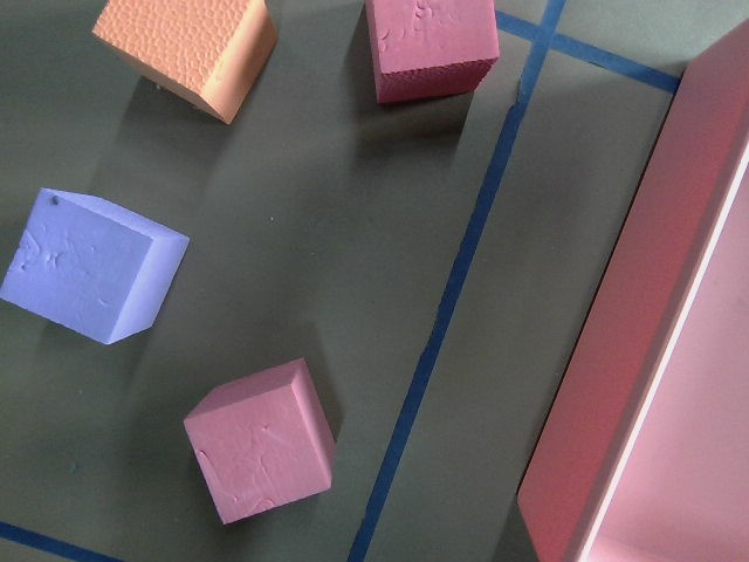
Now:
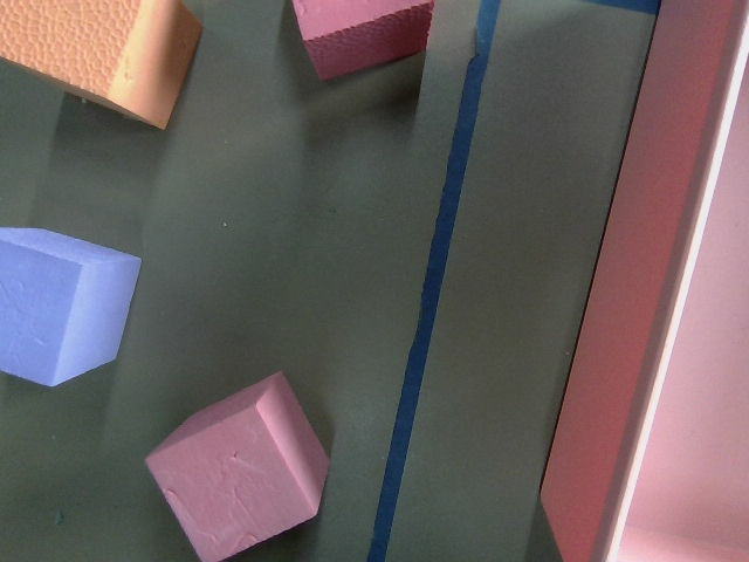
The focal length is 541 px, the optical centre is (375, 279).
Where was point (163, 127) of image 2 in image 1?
[228, 122]
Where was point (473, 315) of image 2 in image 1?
[481, 330]
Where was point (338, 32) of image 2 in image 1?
[412, 70]
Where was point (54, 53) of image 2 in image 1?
[157, 47]
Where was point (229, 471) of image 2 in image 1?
[258, 440]
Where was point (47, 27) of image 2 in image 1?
[154, 23]
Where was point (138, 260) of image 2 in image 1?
[187, 240]
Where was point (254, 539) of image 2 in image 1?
[271, 503]
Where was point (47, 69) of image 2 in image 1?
[148, 60]
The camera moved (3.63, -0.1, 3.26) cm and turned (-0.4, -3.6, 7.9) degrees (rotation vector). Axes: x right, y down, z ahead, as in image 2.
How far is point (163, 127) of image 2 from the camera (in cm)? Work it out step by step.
Same point in image 1: (228, 122)
Lens distortion: small
Without the rotation = (228, 122) rotated by (0.4, 3.6, -7.9) degrees = (244, 140)
Shift in x = 244 - 163 = 81 px
Pixels from centre = 244 - 375 = -131 px
Depth = (focal length * move right - pixels from centre * move ahead) / shift = (541 * 3.63 - (-131) * 3.26) / 81 = (1963.83 - (-427.06)) / 81 = 2390.89 / 81 = 29.5 cm
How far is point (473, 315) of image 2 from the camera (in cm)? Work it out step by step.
Same point in image 1: (481, 330)
Lens distortion: small
Without the rotation = (481, 330) rotated by (0.4, 3.6, -7.9) degrees = (522, 309)
Shift in x = 522 - 473 = 49 px
Pixels from centre = 522 - 375 = 147 px
Depth = (focal length * move right - pixels from centre * move ahead) / shift = (541 * 3.63 - 147 * 3.26) / 49 = (1963.83 - 479.22) / 49 = 1484.61 / 49 = 30.3 cm
